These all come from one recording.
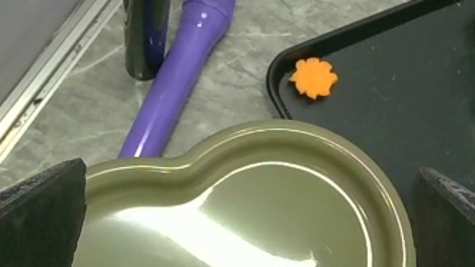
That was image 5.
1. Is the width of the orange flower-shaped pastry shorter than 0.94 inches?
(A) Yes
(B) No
B
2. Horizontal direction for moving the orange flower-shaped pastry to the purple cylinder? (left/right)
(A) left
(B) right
A
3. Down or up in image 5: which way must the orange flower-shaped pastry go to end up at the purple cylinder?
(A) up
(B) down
A
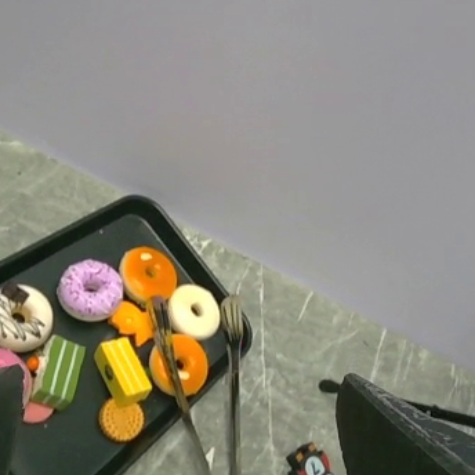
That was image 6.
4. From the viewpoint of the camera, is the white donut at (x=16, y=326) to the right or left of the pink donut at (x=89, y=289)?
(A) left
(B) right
A
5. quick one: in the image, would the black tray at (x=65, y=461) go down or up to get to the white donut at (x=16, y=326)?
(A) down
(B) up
B
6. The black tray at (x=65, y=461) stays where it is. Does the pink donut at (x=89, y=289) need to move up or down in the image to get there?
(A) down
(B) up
A
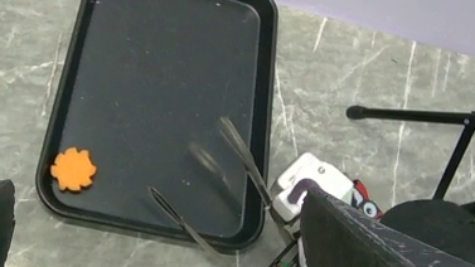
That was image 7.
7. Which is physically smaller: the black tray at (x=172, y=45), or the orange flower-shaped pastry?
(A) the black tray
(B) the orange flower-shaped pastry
B
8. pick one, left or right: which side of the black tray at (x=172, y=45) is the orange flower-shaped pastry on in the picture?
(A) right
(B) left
B
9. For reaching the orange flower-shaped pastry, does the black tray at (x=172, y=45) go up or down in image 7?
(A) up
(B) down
B
